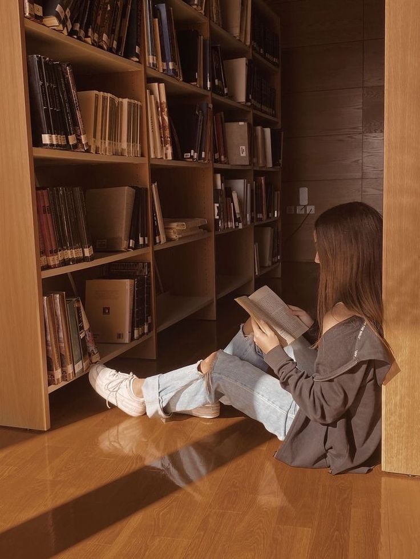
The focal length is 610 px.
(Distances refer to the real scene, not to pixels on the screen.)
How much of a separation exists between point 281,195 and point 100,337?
3.70m

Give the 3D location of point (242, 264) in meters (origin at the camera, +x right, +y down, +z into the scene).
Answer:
(0.26, -0.12, 4.90)

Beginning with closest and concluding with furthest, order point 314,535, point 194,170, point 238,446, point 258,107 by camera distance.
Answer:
point 314,535
point 238,446
point 194,170
point 258,107

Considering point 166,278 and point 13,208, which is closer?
point 13,208

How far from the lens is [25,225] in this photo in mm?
2072

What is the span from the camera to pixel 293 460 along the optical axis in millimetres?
1845

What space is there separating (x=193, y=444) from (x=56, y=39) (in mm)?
1510

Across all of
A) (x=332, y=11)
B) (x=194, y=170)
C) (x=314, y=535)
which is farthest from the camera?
(x=332, y=11)

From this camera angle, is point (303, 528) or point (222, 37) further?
point (222, 37)

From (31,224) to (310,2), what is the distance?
486cm

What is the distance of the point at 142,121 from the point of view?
290cm

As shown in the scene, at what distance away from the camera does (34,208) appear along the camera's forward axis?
81.4 inches

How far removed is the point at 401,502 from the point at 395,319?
488 millimetres

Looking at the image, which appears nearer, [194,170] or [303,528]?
[303,528]

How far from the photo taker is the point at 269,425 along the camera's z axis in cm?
193

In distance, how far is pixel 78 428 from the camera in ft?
7.22

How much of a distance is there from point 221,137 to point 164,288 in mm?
1085

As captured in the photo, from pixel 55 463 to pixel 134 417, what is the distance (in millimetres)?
423

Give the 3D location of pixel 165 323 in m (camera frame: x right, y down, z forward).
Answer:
(-0.24, 0.23, 3.21)

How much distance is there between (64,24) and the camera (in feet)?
7.22

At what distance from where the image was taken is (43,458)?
196 centimetres

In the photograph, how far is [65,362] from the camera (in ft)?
7.47

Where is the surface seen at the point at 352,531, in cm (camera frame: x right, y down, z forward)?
(35, 62, 150)
